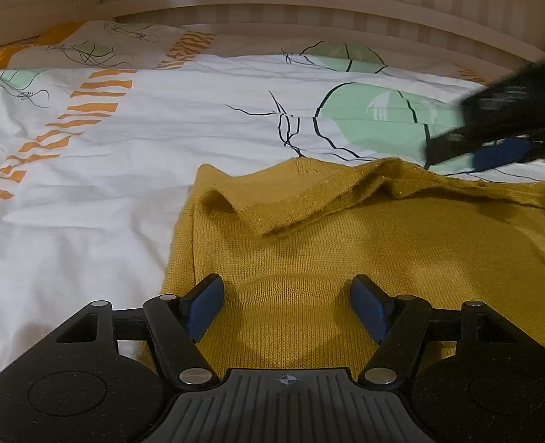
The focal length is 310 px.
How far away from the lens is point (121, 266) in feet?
0.480

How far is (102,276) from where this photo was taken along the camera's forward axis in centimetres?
13.9

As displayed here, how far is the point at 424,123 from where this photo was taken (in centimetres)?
35.5

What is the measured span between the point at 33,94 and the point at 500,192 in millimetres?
644

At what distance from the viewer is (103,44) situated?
0.626 metres

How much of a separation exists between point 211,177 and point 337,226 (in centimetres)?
8.8

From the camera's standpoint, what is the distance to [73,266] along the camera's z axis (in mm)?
142

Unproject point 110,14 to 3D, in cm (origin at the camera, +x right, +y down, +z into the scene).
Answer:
(-64.5, -79.7, 90.0)

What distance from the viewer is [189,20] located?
3.106 ft

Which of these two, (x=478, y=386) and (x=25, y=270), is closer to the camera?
(x=478, y=386)

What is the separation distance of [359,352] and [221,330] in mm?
56

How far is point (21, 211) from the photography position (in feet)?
0.578

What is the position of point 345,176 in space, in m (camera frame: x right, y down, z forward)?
(0.042, -0.026, 0.177)

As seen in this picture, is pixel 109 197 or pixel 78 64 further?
pixel 78 64

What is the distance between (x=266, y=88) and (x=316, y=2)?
0.754 m

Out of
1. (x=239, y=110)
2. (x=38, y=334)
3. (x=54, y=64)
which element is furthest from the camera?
(x=54, y=64)

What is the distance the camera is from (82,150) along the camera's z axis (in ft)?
0.850

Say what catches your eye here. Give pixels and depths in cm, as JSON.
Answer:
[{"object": "mustard yellow knitted sweater", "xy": [375, 251], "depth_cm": 15.6}]
